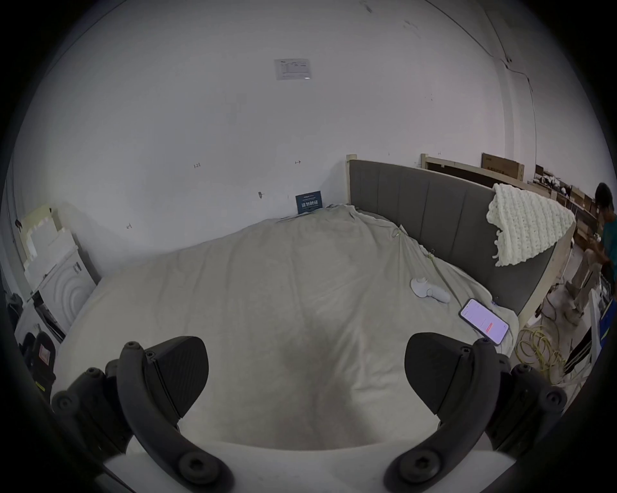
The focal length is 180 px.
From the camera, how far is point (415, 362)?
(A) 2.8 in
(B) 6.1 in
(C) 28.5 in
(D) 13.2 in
A
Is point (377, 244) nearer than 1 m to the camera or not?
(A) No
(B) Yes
B
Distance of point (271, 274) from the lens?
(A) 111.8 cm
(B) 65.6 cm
B
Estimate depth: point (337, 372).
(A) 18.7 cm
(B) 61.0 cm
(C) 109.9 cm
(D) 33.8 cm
D
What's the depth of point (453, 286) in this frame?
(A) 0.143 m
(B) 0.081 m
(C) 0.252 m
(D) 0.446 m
D
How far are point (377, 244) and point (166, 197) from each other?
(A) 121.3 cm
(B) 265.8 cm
A
